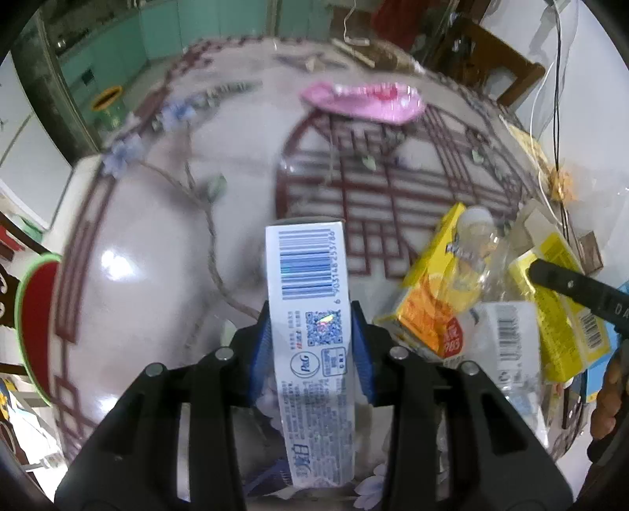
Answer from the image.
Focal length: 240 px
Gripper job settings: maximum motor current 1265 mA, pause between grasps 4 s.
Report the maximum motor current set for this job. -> The maximum motor current is 1265 mA.
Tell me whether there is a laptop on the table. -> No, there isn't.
How far does the camera sit from the spot at (229, 67), in millimetres? Format: JSON -> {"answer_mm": 297}
Which is further into the scene, the white toothpaste box near (310, 330) or the yellow juice carton near (428, 298)? Format: JSON -> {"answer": "yellow juice carton"}
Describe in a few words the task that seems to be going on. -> Gripping a long white box
What is the depth value of the spot at (275, 295), in millimetres? Format: JSON -> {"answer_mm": 104}
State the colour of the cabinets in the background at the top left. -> The cabinets are teal green.
